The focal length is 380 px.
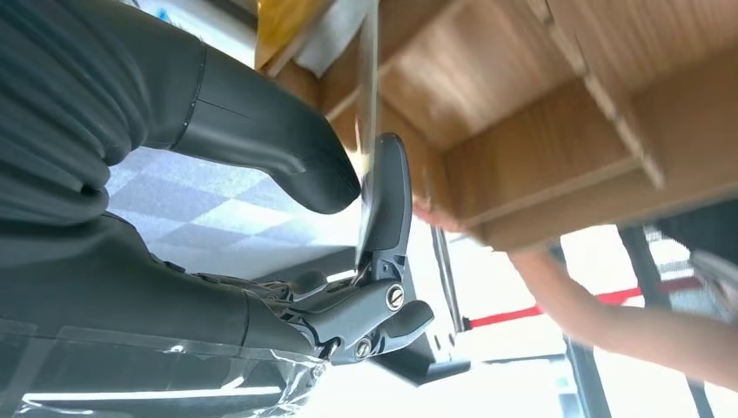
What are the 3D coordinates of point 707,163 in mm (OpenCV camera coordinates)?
(156, -23, 170)

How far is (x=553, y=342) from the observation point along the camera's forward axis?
3.372m

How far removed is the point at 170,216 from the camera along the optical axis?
239.6 cm

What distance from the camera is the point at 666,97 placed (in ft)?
0.609

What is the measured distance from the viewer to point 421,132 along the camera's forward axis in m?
0.229

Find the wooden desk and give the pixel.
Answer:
[540, 104]

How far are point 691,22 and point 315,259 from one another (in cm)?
372.4

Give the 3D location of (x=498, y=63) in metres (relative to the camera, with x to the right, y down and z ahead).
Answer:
(0.066, -0.077, 0.190)

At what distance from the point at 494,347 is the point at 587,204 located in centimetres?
388.1

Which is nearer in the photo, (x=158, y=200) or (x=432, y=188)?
(x=432, y=188)

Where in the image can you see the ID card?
(369, 104)

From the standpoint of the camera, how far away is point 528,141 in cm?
20.3

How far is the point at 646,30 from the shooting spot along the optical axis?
6.62 inches

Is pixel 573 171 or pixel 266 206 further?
pixel 266 206

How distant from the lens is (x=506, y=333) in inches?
143.28

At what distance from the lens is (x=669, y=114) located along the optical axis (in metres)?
0.183

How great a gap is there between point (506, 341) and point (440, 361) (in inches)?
109.34

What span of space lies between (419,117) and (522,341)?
150.64 inches

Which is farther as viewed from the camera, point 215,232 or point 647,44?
point 215,232
